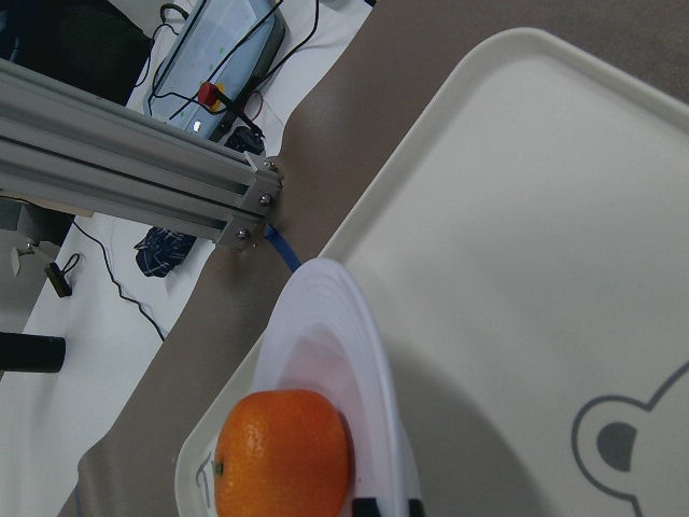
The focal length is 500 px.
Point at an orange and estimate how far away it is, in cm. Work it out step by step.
Position in the image: (283, 446)
Endpoints: (215, 453), (349, 453)
Size in the image = 349 - 215 = 134 px
Physical size ≈ 5.1 cm
Depth = focal length * physical size / size in the image = 500 * 5.1 / 134 = 19.0 cm
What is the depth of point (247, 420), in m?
0.187
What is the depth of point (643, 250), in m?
0.189
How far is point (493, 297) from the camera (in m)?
0.229
